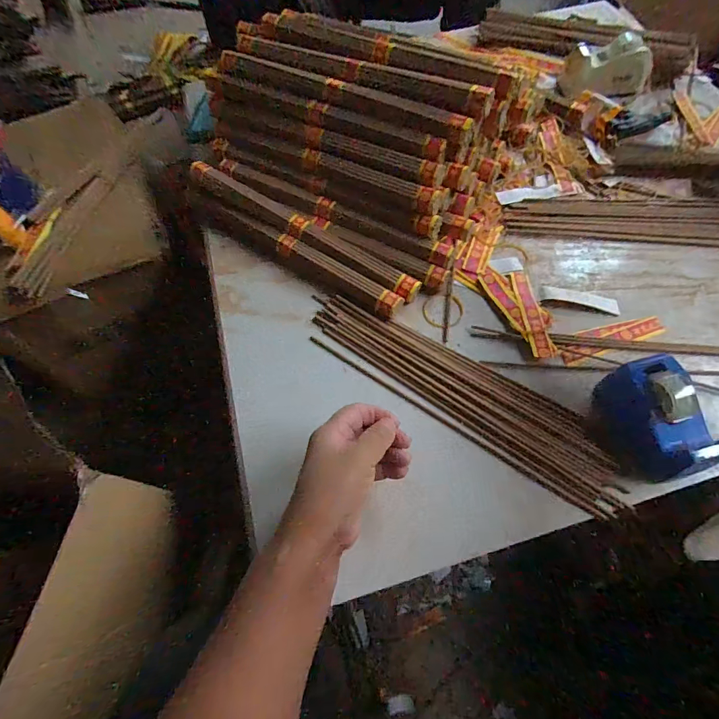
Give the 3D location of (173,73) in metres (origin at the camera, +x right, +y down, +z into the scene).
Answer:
(-0.663, -1.018, 1.442)

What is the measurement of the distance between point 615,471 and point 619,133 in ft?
1.494

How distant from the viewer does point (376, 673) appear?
64.1 cm

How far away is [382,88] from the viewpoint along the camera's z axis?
43.9cm

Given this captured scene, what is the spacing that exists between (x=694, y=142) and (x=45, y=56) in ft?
5.543

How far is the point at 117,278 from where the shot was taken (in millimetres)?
569

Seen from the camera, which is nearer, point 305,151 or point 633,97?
point 305,151

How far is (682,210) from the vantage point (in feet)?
1.633

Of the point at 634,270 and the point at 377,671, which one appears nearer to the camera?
the point at 634,270

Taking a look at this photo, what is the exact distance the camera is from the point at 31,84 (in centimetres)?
123.2

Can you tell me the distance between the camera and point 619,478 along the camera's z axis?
34.8 cm

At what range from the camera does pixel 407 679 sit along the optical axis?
640 mm

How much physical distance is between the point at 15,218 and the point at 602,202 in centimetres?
75.5

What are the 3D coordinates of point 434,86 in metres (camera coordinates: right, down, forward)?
(0.078, -0.285, 0.423)

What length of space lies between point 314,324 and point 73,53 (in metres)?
1.574

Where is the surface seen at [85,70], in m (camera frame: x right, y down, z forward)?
(-0.920, -0.971, 1.360)

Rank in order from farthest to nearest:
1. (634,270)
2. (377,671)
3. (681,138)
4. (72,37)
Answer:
(72,37) > (377,671) > (681,138) > (634,270)

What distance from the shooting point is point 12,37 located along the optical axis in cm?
116.3

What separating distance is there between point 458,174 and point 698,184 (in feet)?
1.080

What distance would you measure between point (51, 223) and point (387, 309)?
1.610ft

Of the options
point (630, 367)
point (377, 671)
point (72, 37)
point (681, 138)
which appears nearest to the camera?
point (630, 367)

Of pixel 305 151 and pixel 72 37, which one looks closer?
pixel 305 151

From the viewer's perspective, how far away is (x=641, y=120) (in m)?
0.525
